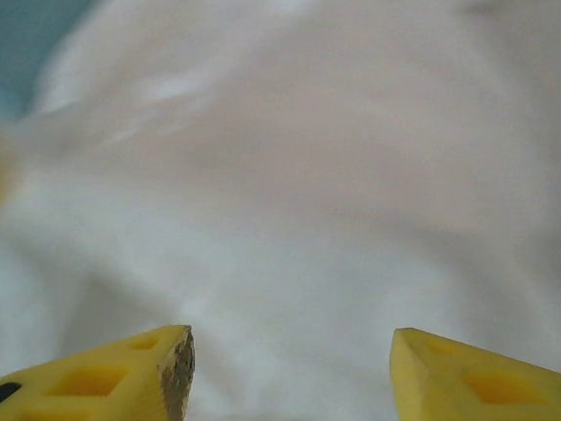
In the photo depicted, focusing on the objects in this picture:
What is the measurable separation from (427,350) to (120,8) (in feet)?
1.989

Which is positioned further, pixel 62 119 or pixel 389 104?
pixel 62 119

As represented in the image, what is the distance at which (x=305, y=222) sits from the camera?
278mm

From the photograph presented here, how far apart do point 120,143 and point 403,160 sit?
29.9 cm

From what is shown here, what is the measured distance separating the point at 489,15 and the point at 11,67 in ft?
1.818

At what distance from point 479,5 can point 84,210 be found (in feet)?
1.317

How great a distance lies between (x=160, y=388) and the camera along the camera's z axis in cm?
7.4

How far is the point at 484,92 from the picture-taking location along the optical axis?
259mm

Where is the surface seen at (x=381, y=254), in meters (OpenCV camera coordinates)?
(0.065, 0.028, 0.248)

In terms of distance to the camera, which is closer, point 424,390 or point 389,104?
point 424,390

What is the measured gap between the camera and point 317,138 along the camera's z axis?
0.305 m

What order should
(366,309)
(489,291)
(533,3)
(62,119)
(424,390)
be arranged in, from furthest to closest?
(62,119) → (533,3) → (366,309) → (489,291) → (424,390)

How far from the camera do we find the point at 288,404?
237 mm

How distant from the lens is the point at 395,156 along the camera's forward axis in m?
0.270

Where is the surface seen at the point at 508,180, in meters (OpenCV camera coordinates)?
(0.140, -0.019, 0.232)

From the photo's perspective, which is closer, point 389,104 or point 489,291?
point 489,291

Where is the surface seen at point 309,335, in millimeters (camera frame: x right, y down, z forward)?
(19, 80, 248)

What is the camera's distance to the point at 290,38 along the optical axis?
1.186 feet

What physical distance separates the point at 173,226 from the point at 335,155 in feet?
0.498

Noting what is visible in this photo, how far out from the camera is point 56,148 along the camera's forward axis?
46.5 cm

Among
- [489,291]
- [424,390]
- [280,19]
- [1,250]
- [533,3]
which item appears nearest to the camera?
[424,390]

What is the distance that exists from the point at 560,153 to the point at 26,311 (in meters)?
0.460

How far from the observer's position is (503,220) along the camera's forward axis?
0.737 ft
